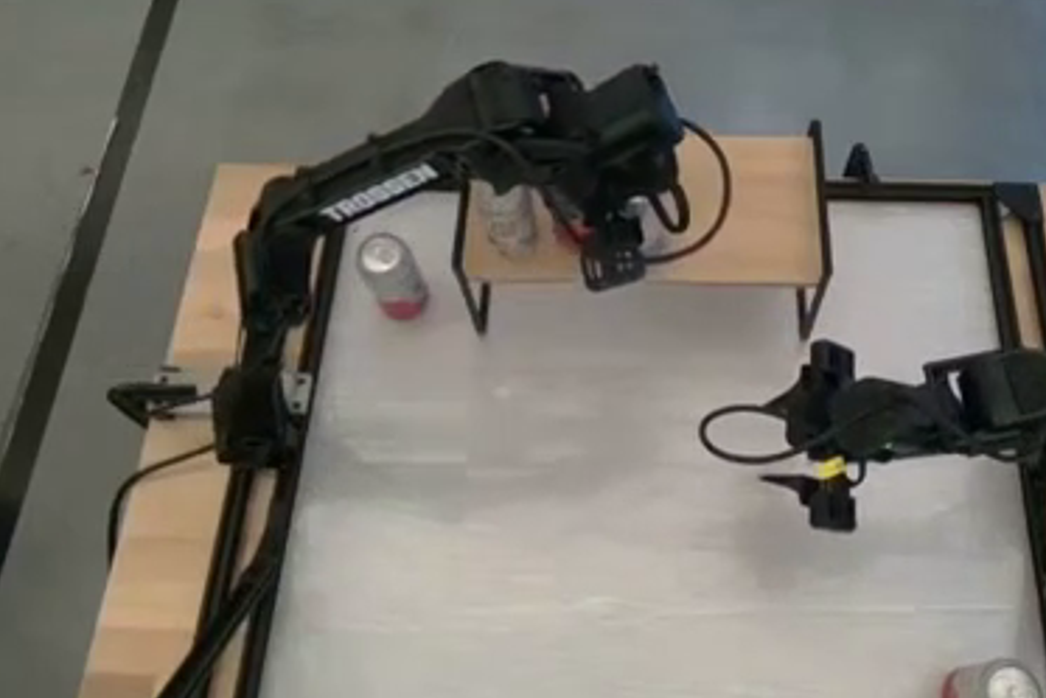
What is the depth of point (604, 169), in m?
0.744
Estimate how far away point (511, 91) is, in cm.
63.3
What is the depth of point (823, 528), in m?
0.820
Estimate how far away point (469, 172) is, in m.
0.646
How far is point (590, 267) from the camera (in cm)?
78.7
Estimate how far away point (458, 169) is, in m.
0.645
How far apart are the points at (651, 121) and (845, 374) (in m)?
0.344
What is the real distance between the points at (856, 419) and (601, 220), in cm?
28.0
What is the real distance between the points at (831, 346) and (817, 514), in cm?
16.3
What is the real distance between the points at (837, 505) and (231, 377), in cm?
61.4
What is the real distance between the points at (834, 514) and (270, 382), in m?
0.554
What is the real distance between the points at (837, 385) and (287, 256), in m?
0.513
